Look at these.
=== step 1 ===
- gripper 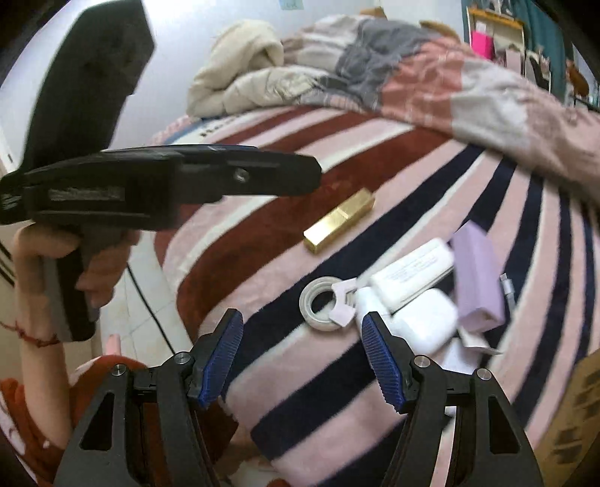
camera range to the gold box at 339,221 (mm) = 209
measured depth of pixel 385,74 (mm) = 358
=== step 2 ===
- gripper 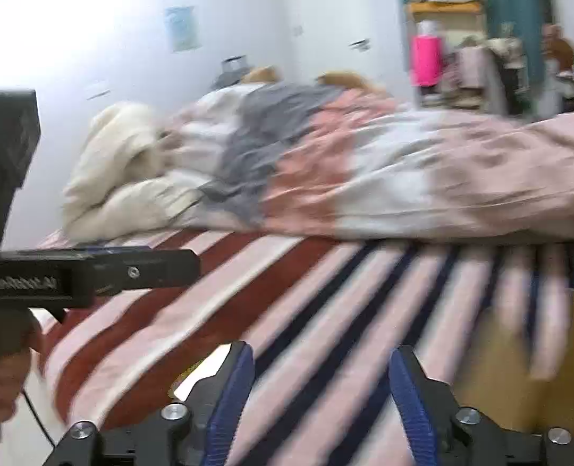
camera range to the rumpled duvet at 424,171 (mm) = 493
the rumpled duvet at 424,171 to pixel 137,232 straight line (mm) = 644
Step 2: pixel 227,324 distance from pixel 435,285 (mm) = 291
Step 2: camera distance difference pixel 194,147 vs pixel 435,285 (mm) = 348
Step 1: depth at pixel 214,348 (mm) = 83
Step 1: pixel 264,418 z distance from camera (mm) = 131
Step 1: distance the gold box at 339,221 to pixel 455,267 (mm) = 112
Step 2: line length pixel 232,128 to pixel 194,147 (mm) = 102
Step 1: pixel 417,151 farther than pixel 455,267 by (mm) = 137
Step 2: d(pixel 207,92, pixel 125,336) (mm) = 2548
